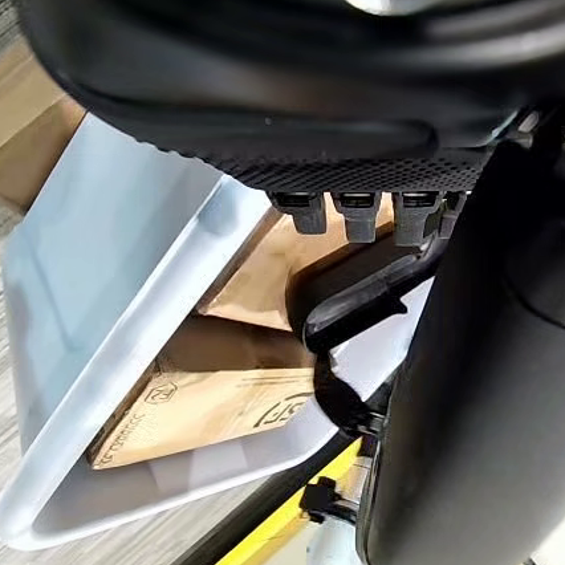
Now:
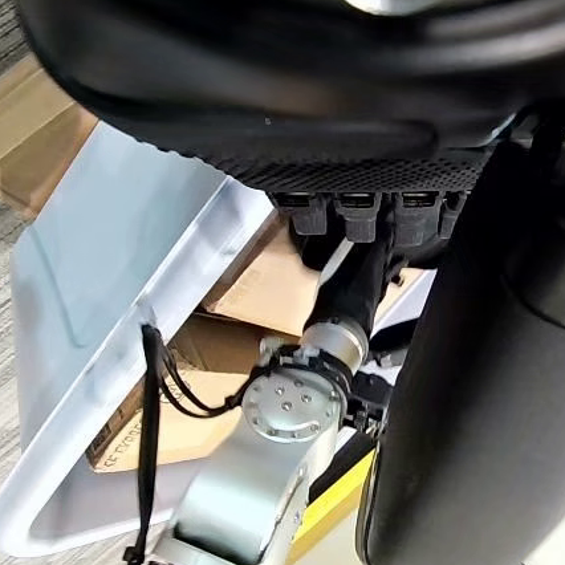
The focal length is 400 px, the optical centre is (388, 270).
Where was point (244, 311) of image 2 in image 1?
[237, 311]
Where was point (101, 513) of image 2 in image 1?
[101, 508]
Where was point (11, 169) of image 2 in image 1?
out of view
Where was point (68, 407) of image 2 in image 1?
[64, 414]
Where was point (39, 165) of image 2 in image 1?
[25, 163]
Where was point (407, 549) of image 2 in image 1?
on the gripper
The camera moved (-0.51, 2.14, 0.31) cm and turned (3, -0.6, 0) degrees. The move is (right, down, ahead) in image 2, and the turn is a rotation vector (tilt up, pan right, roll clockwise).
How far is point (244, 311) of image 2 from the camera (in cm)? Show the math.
Same point in image 1: (237, 311)
Lens distortion: small
With the camera's turn undone = (237, 311) rotated by (-3, 0.6, 0) degrees = (241, 332)
Disparity in y = 332 - 311 = 21 px
Pixels from centre = 332 - 270 = 62 px
Depth = (focal length * move down - pixels from centre * move ahead) / disparity = (400 * 2.14 - 62 * 0.31) / 21 = (856 - 19.22) / 21 = 836.78 / 21 = 39.8 cm
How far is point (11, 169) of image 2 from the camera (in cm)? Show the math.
Same point in image 1: out of view, so can't triangulate
Depth by eye ≈ 39.1 cm
